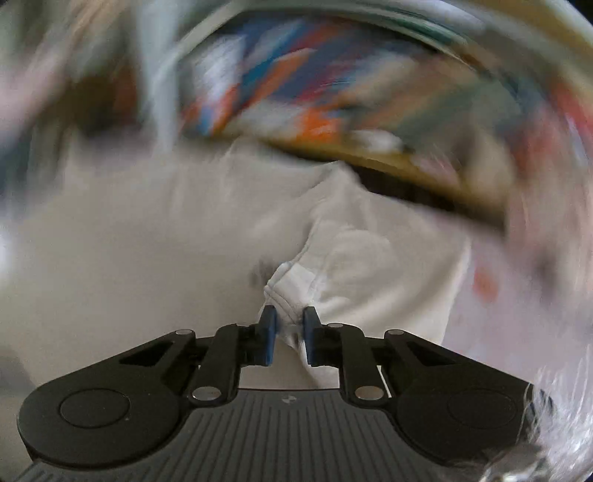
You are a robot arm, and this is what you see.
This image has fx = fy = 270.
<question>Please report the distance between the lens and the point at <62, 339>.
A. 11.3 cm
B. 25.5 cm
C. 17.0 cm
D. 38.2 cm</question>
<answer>C</answer>
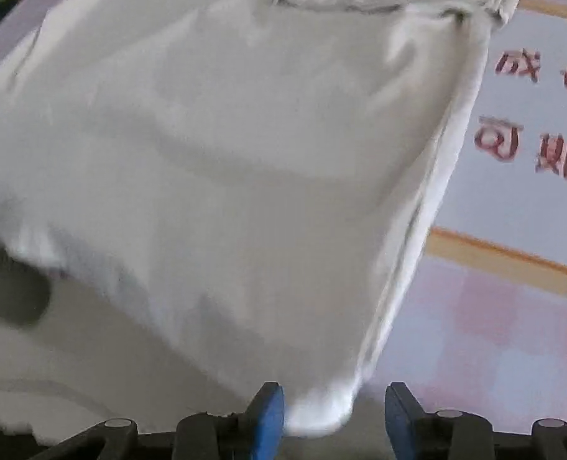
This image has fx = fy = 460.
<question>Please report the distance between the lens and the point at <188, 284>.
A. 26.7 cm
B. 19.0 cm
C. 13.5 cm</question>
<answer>B</answer>
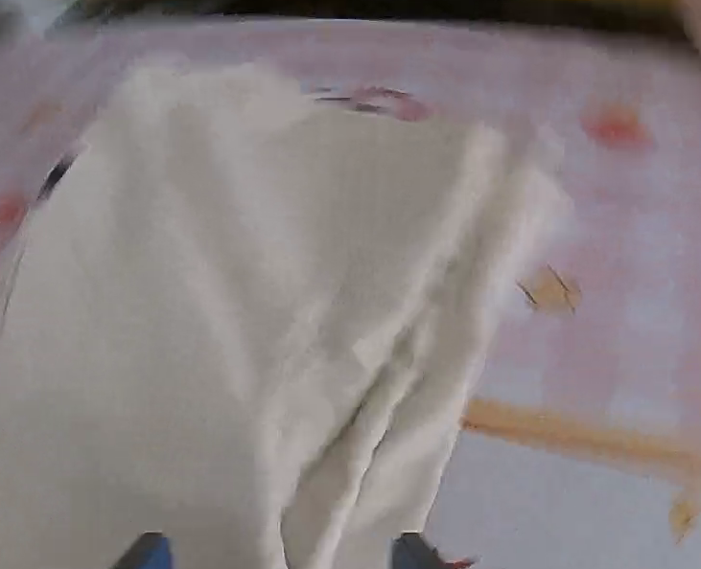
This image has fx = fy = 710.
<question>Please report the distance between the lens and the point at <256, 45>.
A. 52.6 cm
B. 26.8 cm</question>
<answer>A</answer>
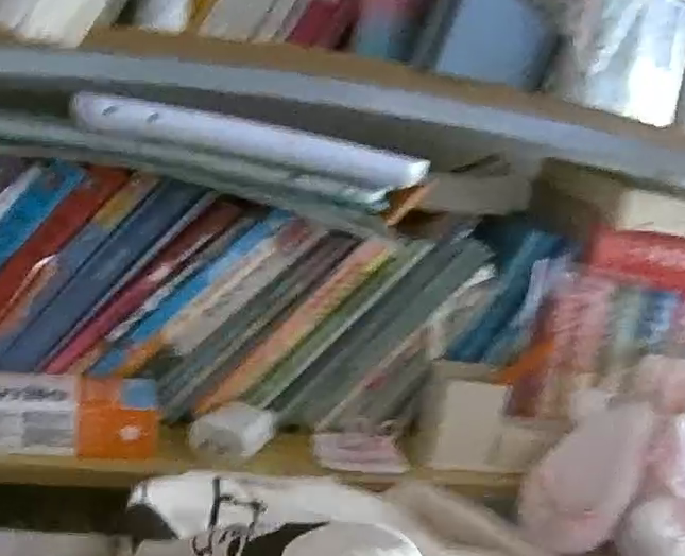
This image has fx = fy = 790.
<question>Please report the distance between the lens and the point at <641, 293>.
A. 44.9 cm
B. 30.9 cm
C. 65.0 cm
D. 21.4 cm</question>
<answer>C</answer>
